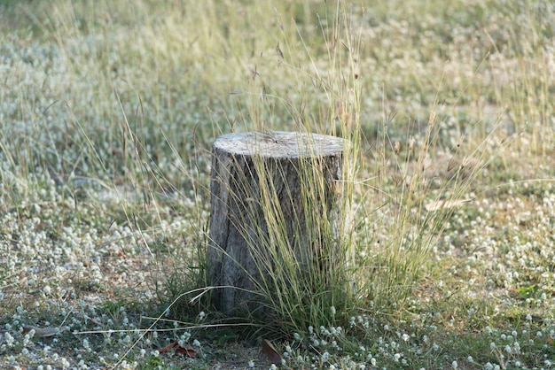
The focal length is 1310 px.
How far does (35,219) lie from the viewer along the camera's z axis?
364 inches

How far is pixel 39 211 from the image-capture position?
9828mm

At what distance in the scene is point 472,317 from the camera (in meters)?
7.30

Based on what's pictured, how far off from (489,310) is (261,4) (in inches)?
428

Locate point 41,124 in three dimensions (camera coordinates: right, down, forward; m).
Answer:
(-2.17, -0.56, 12.02)

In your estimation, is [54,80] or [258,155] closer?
[258,155]

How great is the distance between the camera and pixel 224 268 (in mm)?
7134

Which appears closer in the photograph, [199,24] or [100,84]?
[100,84]

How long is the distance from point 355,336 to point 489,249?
6.90 feet

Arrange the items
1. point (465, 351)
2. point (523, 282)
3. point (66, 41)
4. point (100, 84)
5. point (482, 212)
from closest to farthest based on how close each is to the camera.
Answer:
point (465, 351), point (523, 282), point (482, 212), point (100, 84), point (66, 41)

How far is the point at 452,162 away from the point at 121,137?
553 centimetres

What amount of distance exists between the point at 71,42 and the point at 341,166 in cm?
727

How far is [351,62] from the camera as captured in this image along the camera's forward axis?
6.70m

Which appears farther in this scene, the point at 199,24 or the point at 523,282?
the point at 199,24

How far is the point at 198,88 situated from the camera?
14.0m

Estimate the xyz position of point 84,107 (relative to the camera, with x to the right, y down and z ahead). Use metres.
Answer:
(-1.87, -0.75, 12.69)

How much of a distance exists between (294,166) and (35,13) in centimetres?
1299

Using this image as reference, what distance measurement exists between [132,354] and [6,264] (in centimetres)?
207

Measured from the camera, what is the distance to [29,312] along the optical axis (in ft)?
23.5

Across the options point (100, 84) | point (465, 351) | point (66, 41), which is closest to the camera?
point (465, 351)

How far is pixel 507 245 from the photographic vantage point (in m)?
9.05

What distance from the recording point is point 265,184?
6.58 metres

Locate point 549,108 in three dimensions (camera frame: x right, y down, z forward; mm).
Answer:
(2585, -730, 12428)
